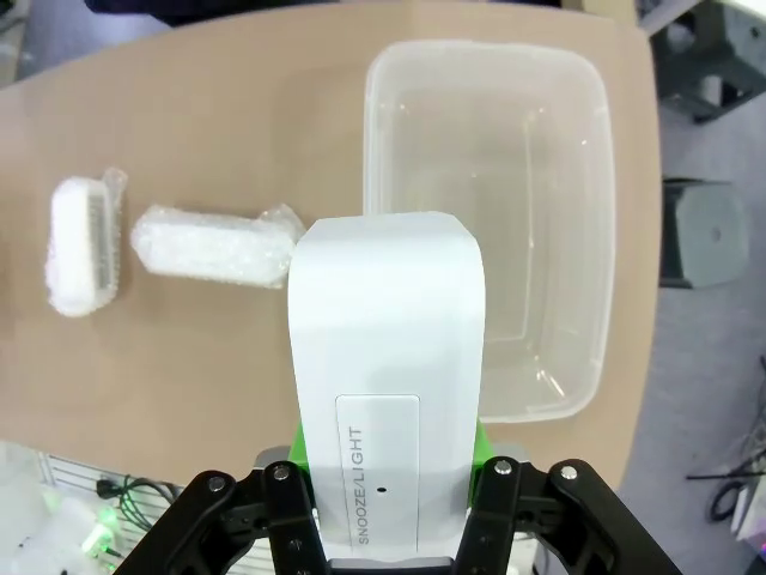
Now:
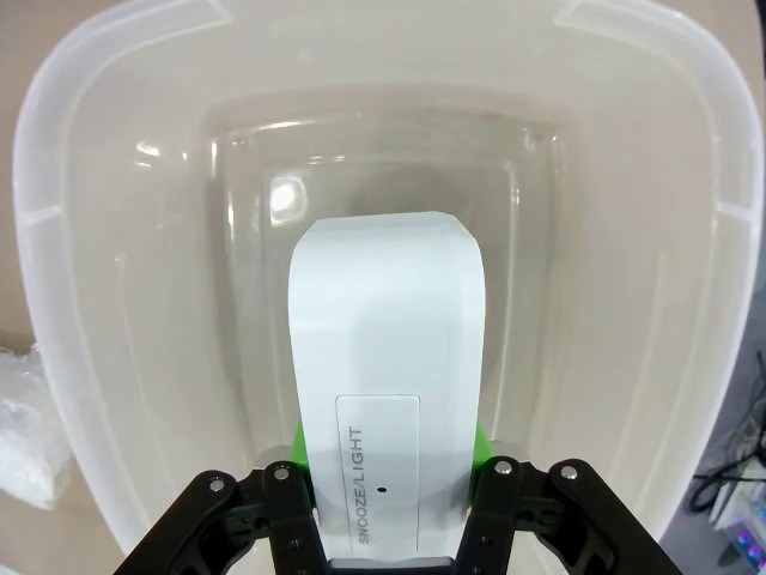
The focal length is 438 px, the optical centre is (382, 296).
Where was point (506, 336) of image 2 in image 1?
[530, 201]
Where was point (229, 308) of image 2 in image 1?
[399, 185]
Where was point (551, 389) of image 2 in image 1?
[556, 231]
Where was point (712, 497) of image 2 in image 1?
[732, 504]
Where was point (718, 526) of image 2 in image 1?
[740, 536]
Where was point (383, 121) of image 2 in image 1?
[471, 105]
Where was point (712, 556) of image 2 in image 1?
[736, 571]
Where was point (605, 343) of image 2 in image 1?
[573, 190]
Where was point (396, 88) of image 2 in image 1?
[477, 91]
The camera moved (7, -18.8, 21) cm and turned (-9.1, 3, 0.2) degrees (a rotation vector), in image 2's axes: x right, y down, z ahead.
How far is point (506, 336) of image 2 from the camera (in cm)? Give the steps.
Match in image 1: (530, 201)
Lens distortion: too large to triangulate
Depth by eye ≈ 21.2 cm
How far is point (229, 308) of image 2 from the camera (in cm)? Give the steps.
Match in image 1: (399, 185)
Lens distortion: small
Corrected for the turn = (399, 185) rotated by (9.1, -3, -0.2) degrees = (376, 107)
Parallax in y = 107 - 308 = -201 px
Pixels from centre = 107 - 296 = -189 px
Depth = (focal length · move down - pixels from centre · move ahead) / parallax = (438 · (-18.8) - (-189) · 21) / (-201) = (-8234.4 - (-3969)) / (-201) = -4265.4 / (-201) = 21.2 cm
